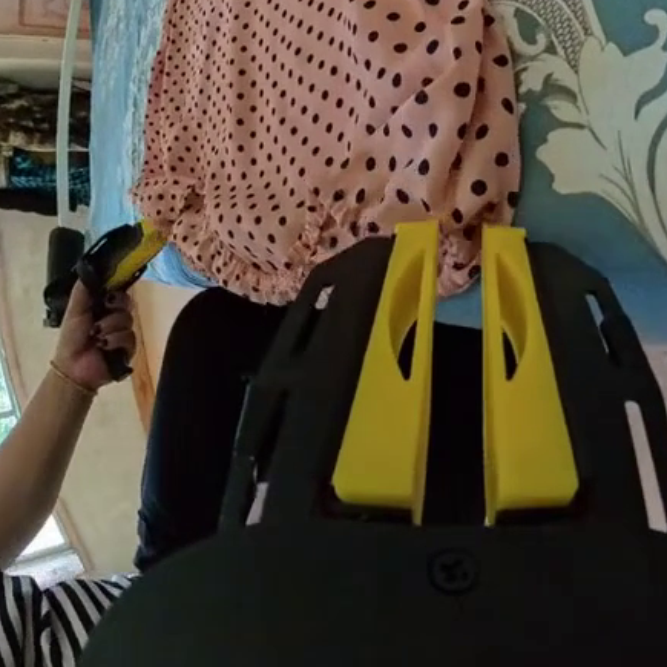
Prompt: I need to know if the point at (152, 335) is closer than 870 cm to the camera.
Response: Yes.

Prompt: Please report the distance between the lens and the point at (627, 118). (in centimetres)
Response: Approximately 14.6 cm.

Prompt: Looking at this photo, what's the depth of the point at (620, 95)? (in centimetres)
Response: Maybe 14.5 cm.

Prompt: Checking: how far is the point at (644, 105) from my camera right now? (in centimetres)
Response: Roughly 13.7 cm.

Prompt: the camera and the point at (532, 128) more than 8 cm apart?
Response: Yes.

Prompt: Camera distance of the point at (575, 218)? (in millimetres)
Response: It's 182 mm away.

